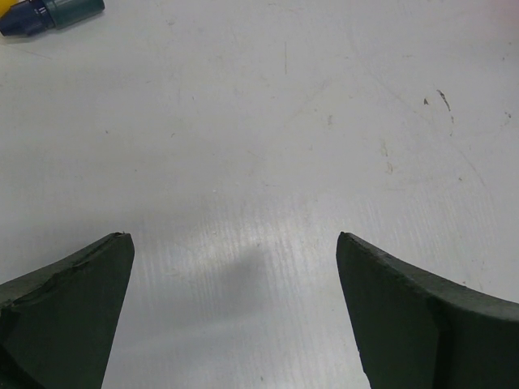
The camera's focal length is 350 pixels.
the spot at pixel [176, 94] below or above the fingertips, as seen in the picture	above
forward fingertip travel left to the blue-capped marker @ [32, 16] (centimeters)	11.9
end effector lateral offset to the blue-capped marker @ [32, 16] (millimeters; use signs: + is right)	-112
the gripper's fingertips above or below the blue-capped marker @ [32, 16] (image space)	below
